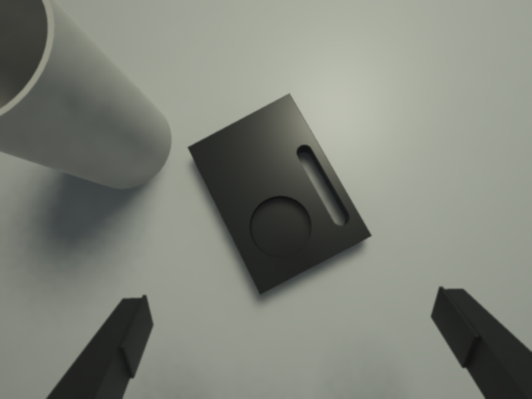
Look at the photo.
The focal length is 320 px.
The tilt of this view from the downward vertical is 10°.
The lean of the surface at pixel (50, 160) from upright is 0°.
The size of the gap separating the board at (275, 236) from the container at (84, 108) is 1.9 cm.
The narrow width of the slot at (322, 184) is 1.1 cm.
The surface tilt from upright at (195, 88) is 90°.
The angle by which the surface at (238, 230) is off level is 0°.
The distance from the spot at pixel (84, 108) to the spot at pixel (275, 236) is 13.0 cm.
